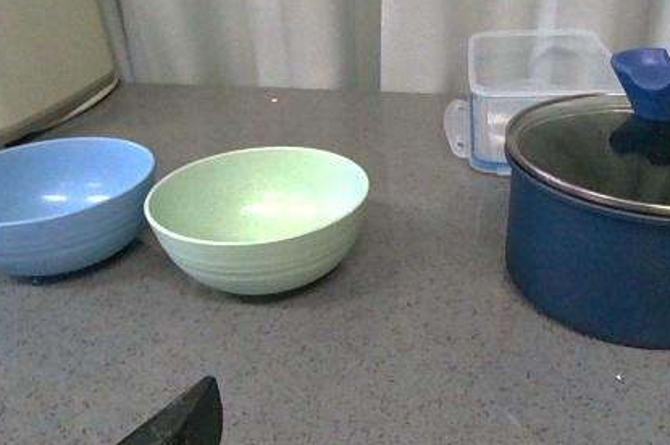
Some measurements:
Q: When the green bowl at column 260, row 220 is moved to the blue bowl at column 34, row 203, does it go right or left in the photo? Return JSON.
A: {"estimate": "left"}
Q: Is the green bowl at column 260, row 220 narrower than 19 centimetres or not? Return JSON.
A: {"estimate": true}
